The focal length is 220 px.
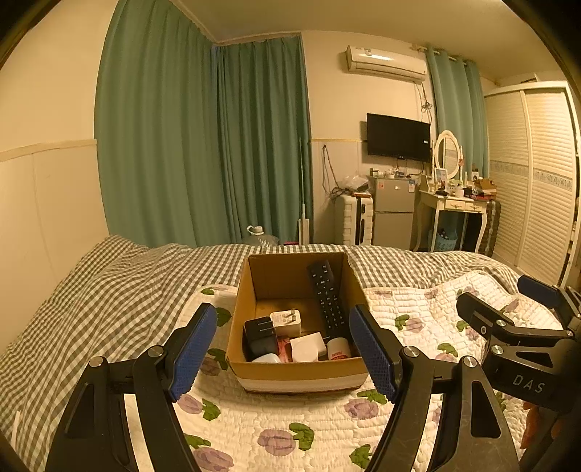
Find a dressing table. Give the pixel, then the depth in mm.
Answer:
[454, 207], 1567 mm

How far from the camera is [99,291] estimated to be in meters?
0.343

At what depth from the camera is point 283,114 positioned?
1.951m

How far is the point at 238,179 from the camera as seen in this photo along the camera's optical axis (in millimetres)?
2209

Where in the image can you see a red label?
(339, 356)

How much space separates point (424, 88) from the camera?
5.172ft

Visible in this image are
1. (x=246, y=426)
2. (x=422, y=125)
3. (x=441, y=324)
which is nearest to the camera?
(x=246, y=426)

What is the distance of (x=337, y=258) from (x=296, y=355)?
0.604ft

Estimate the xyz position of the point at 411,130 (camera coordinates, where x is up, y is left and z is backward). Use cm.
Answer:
(117.7, -129.6, -172.1)

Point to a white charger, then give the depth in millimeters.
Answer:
[288, 321], 345 millimeters

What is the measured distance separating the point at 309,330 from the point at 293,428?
0.185m

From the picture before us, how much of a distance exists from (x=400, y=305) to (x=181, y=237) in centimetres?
137.4

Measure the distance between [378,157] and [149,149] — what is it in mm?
1965

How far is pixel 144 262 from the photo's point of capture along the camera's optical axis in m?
0.569

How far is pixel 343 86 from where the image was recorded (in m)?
1.730

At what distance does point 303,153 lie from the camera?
2.077 metres

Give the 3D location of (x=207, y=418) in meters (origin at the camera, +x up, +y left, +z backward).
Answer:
(-0.225, 0.099, -0.221)

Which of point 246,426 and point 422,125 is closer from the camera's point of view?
point 246,426

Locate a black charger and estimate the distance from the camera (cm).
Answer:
(260, 336), 29.5 cm

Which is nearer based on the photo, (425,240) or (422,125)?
(422,125)

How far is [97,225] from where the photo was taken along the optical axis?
0.662m

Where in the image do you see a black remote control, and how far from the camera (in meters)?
[327,296], 0.371 meters

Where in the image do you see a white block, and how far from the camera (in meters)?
(307, 347), 0.328 meters
